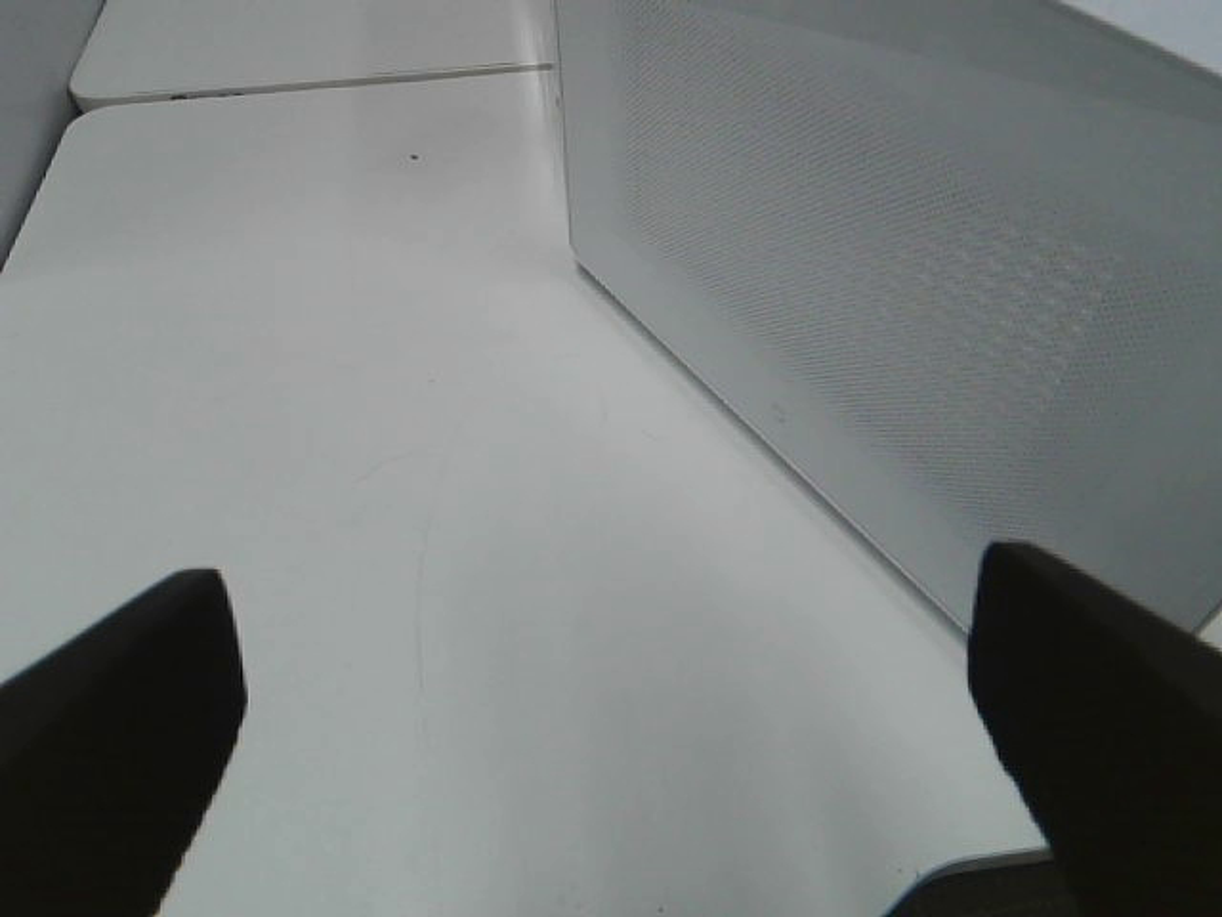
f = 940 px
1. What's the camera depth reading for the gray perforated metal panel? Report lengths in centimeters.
29.6 centimeters.
